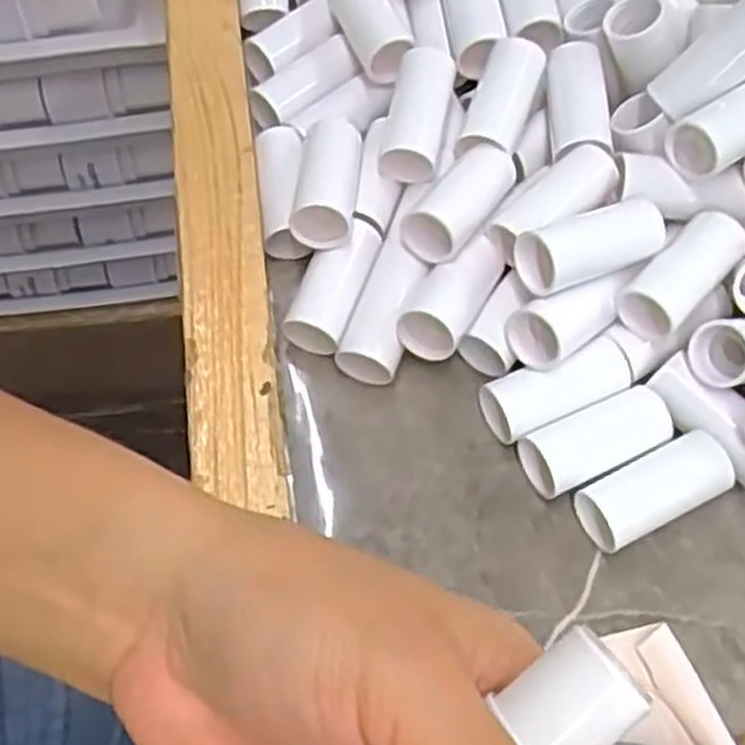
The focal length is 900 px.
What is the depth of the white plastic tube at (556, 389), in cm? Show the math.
Edge pixels: (485, 421), (624, 352)
True size ≈ 5.2 cm
Apparent size = √((624 - 485)² + (421 - 352)²) = 155 px
Depth = focal length × true size / apparent size = 900 × 5.2 / 155 = 30.2 cm
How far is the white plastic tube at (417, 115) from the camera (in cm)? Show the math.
Edge pixels: (432, 47), (403, 184)
True size ≈ 5.0 cm
Apparent size = √((432 - 403)² + (184 - 47)²) = 140 px
Depth = focal length × true size / apparent size = 900 × 5.0 / 140 = 32.1 cm
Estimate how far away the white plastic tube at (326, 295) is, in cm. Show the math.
Edge pixels: (360, 218), (304, 350)
True size ≈ 5.0 cm
Apparent size = √((360 - 304)² + (350 - 218)²) = 143 px
Depth = focal length × true size / apparent size = 900 × 5.0 / 143 = 31.5 cm
